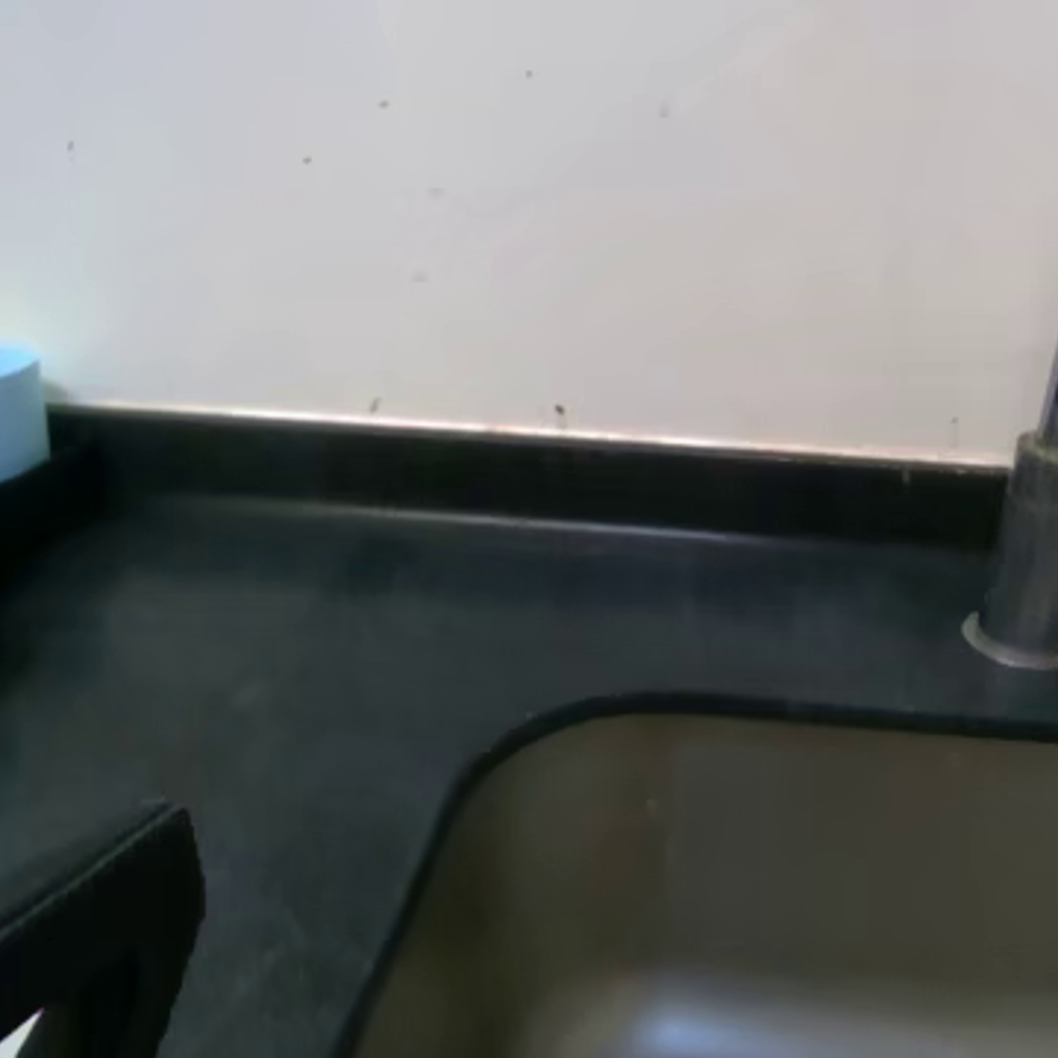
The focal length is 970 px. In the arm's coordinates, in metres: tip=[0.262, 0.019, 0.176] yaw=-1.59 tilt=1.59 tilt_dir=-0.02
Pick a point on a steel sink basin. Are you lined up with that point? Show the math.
Steel sink basin: at (918, 880)
Spot straight below the gripper: below the picture
Error right in the picture ≈ 0.091 m
Error up in the picture ≈ 0.193 m
Picture right, in the arm's axes = (cos(yaw), sin(yaw)) = (cos(-1.59), sin(-1.59)) = (-0.019, -1.000)
Picture up, in the arm's axes = (-sin(yaw), cos(yaw)) = (1.000, -0.019)
Move = error right * picture right + error up * picture up = 0.091 * (-0.019, -1.000) + 0.193 * (1.000, -0.019) = (0.191, -0.095) m
Goal = tip + move = (0.262, 0.019) + (0.191, -0.095) = (0.453, -0.076) m
Distance to move = sqrt(0.191^2 + (-0.095)^2) = 0.213 m
Lined up (within 0.02 m)? 0.213 >= 0.02, so no
